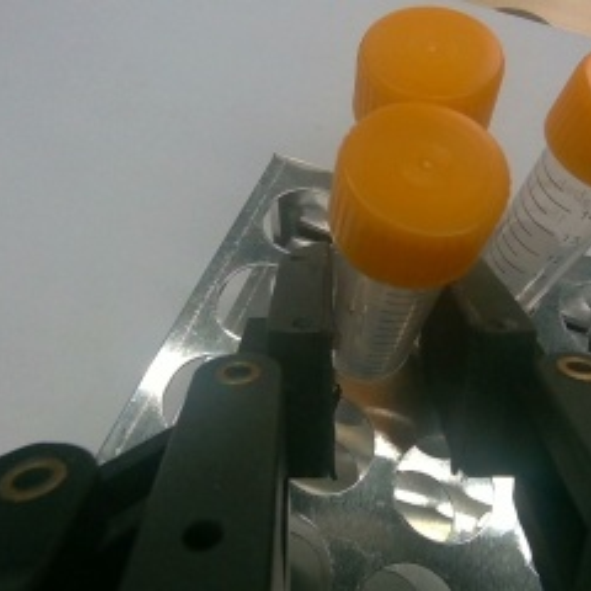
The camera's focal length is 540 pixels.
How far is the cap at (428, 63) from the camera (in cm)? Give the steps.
True span ≈ 2.0 cm
Edge pixels: (359, 60), (504, 68)
Span in the image = √((504 − 359)² + (68 − 60)²) = 145 px
Distance from the camera = focal length × true span ÷ span in the image = 540 × 2.0 ÷ 145 = 7.4 cm
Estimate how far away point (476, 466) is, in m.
0.09
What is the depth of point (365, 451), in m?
0.10
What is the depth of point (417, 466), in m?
0.10
